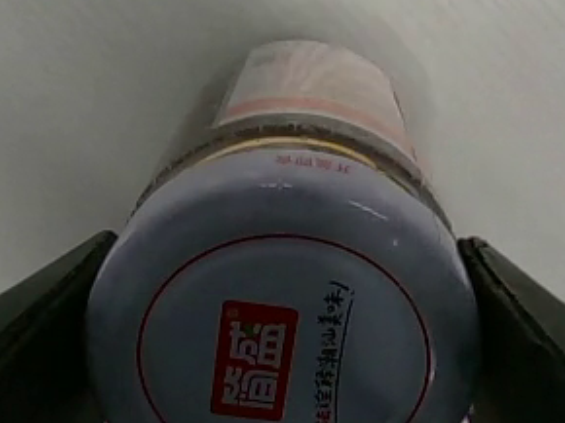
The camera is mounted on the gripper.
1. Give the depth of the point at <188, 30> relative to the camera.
20.7 cm
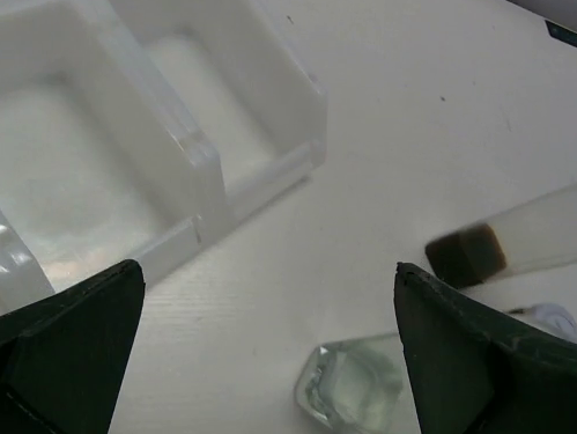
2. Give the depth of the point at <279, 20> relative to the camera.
45.9 cm
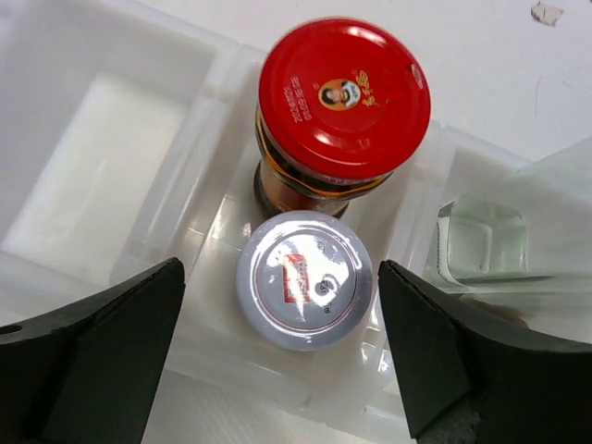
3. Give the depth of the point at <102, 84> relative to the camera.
25.9 cm
